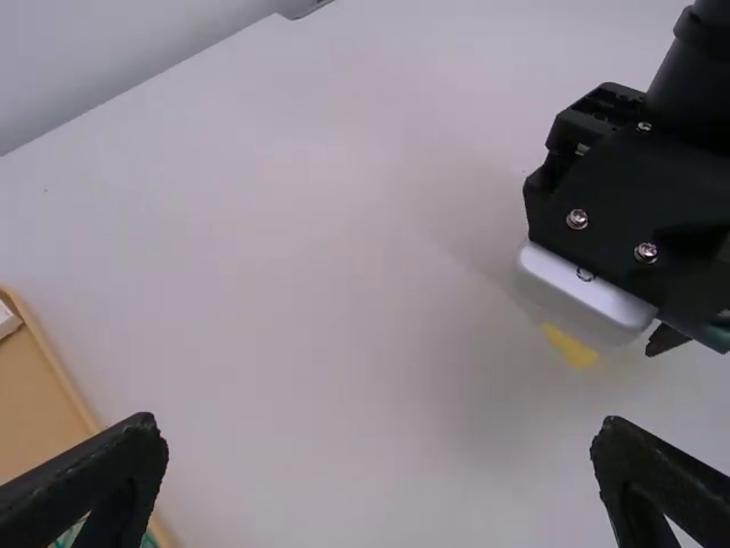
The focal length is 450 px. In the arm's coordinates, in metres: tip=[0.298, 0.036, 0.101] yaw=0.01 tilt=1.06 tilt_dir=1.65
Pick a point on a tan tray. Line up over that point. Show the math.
Tan tray: pixel (47, 419)
Spot straight below the gripper: (412, 515)
Error right in the picture ≈ -0.197 m
Error up in the picture ≈ 0.048 m
Picture right, in the arm's axes = (cos(yaw), sin(yaw)) = (cos(0.01), sin(0.01)) = (1.000, 0.010)
Picture up, in the arm's axes = (-sin(yaw), cos(yaw)) = (-0.010, 1.000)
Move = error right * picture right + error up * picture up = -0.197 * (1.000, 0.010) + 0.048 * (-0.010, 1.000) = (-0.197, 0.046) m
Goal = tip + move = (0.298, 0.036) + (-0.197, 0.046) = (0.101, 0.082) m
Length of the move = sqrt((-0.197)^2 + 0.046^2) = 0.202 m
Lined up before the move (within 0.02 m)? 0.202 >= 0.02, so no
